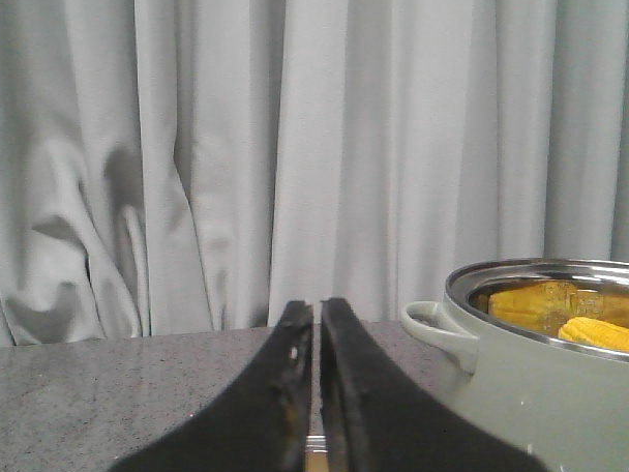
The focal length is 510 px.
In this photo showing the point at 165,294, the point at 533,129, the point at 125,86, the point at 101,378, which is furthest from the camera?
the point at 533,129

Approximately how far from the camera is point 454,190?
0.69 metres

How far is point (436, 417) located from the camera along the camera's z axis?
0.07m

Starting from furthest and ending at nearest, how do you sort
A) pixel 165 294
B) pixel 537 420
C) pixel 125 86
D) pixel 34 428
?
pixel 165 294 → pixel 125 86 → pixel 34 428 → pixel 537 420

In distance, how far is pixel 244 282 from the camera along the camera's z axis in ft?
2.21

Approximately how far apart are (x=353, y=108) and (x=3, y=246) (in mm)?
455

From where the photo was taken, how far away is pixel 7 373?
0.56 m

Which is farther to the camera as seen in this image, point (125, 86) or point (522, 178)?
point (522, 178)

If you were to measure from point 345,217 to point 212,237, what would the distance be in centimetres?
17.8

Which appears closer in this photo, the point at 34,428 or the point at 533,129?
the point at 34,428

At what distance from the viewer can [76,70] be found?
1.926ft

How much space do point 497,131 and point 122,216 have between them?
1.695ft

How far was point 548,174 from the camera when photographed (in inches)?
30.08

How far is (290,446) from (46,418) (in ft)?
1.62

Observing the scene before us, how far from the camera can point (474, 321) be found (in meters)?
0.33

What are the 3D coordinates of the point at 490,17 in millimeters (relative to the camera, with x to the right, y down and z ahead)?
(229, -284, 655)

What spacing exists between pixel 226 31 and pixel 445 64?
0.28m

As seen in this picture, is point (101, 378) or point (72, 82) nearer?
point (101, 378)

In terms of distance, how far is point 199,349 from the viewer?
0.62 m

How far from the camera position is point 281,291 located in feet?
2.26

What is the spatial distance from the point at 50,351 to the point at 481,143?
0.60 meters

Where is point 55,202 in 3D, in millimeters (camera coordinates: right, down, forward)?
(-325, -42, 644)

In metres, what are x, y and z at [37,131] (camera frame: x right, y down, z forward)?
(-0.352, -0.133, 0.651)
